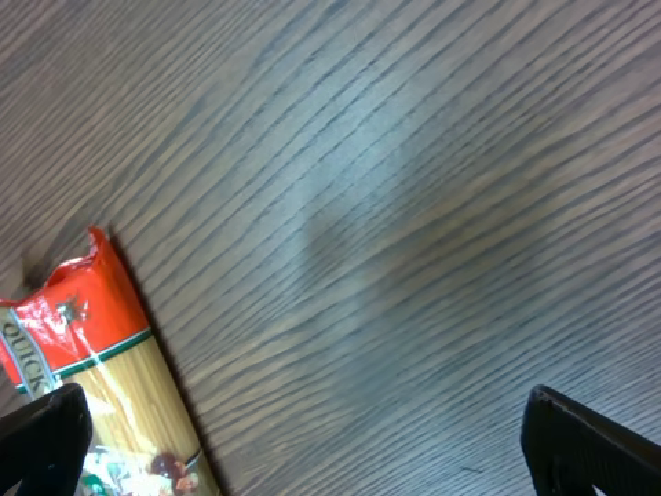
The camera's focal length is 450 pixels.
Check which of the spot at pixel (422,86) and the spot at pixel (37,280) is farther from the camera. Return JSON.
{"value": "spot at pixel (37,280)"}
What is the distance between the spot at pixel (462,440) and the spot at pixel (422,86), measured point to point in mm? Return JSON.
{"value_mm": 188}
Camera distance of the spot at pixel (94,299) in mm? Return JSON.
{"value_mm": 231}
Would you say the spot at pixel (415,433) lies more than 500 millimetres from where the camera is? Return JSON.
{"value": false}
Say the depth of the spot at pixel (462,440). (in mm) Return JSON.
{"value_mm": 246}
From this vantage point, how far off is the spot at pixel (587,280) in mm? Return JSON.
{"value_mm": 225}
Camera distance of the spot at pixel (14,305) in mm? Return JSON.
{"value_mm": 223}
